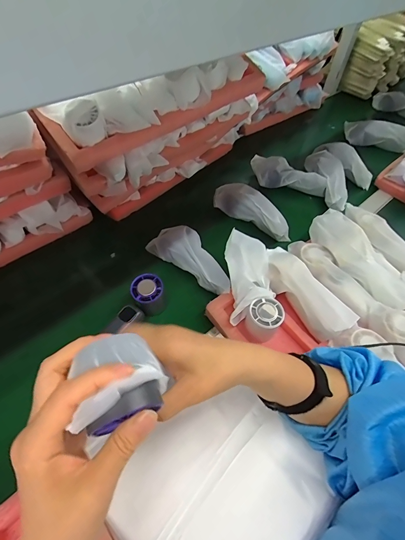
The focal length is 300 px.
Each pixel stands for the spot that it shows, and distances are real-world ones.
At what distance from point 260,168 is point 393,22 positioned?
0.964 m

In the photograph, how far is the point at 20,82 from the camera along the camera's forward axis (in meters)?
0.815

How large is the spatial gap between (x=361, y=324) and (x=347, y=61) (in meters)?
1.046

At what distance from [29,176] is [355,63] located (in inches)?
45.30

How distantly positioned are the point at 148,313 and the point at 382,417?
0.365m

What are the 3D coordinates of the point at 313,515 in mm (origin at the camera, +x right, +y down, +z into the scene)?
(121, 266, 329)

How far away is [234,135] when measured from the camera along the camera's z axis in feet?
2.780

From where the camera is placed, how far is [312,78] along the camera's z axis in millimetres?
949

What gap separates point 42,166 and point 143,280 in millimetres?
250

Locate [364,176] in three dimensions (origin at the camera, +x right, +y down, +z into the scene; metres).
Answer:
(0.408, -0.235, 0.767)

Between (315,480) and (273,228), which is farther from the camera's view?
(273,228)

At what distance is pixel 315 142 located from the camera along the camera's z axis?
3.835 feet

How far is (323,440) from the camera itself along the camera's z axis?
0.346m

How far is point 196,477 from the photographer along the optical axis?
1.151ft

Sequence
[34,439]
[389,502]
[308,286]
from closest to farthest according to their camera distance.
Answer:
[34,439]
[389,502]
[308,286]

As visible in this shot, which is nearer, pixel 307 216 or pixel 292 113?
pixel 307 216

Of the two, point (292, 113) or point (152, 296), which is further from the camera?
point (292, 113)

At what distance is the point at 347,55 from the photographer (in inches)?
41.32

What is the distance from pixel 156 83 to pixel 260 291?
0.398m

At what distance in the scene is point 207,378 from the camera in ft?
0.877

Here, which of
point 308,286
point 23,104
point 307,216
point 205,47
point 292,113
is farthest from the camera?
point 205,47

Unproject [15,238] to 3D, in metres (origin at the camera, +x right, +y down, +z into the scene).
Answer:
(-0.343, -0.058, 0.556)

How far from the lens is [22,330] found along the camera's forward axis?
0.671m
